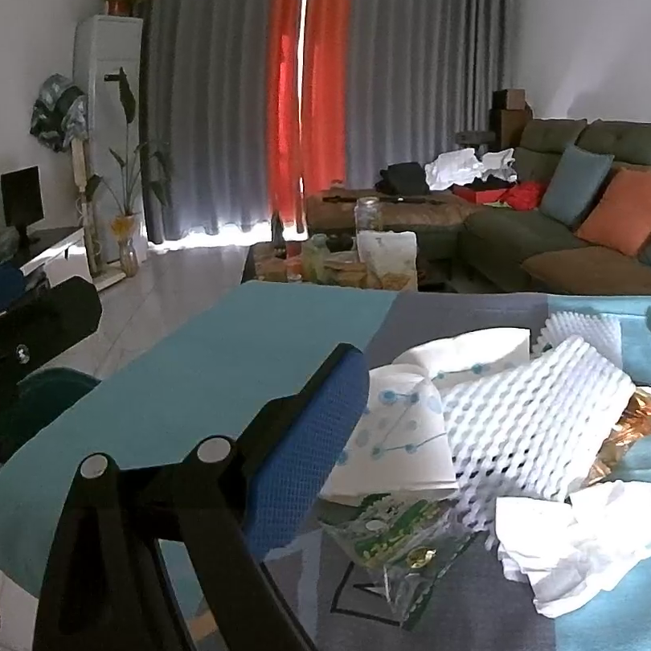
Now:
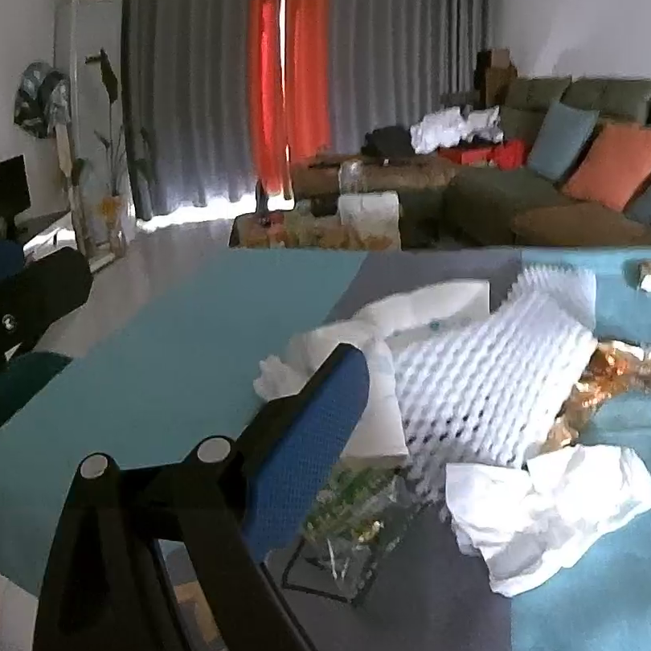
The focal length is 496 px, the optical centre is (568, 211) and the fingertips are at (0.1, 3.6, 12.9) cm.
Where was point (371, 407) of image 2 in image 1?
[422, 443]
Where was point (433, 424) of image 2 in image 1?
[480, 461]
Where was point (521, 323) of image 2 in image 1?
[564, 368]
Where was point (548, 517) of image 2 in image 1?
[588, 546]
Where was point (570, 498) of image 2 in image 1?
[608, 529]
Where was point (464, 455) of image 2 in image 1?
[510, 489]
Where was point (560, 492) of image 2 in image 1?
[599, 523]
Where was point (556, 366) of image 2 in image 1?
[598, 408]
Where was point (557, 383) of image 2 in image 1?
[598, 424]
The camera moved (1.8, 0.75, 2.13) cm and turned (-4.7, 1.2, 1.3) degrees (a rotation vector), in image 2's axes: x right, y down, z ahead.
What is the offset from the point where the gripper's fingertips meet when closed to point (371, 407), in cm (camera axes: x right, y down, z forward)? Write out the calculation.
Same point in image 1: (422, 443)
Lens distortion: too large to triangulate
Depth by eye ≈ 20.4 cm
Right of the camera ≈ -9.1 cm
Down from the camera ≈ 9.1 cm
From the fingertips = (right, down, depth) - fingertips = (-9.1, 9.1, 20.4) - (0.1, 3.6, 12.9) = (-9.2, 5.5, 7.5) cm
Is that point where the fingertips would close? no
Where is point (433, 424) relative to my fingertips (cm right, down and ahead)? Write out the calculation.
Same point in image 1: (480, 461)
Lens distortion: too large to triangulate
Depth by eye ≈ 20.9 cm
Right of the camera ≈ -6.3 cm
Down from the camera ≈ 9.9 cm
From the fingertips = (right, down, depth) - fingertips = (-6.3, 9.9, 20.9) - (0.1, 3.6, 12.9) = (-6.4, 6.3, 8.0) cm
Is that point where the fingertips would close? no
